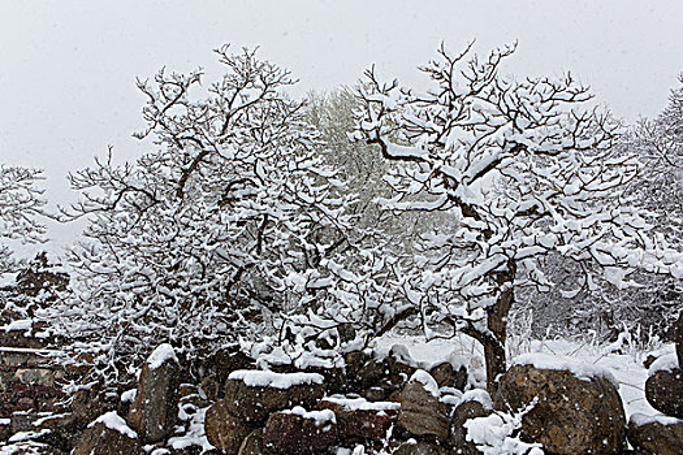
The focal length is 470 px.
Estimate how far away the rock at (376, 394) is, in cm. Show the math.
Endpoints: (361, 394), (389, 394)
Real size ≈ 29.4 cm
Apparent size = 389 - 361 = 28 px
Distance = focal length × real size / apparent size = 470 × 29.4 / 28 = 493.5 cm
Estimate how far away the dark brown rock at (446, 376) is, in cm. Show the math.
Endpoints: (429, 372), (468, 377)
Real size ≈ 40.3 cm
Apparent size = √((468 - 429)² + (377 - 372)²) = 39 px
Distance = focal length × real size / apparent size = 470 × 40.3 / 39 = 485.7 cm
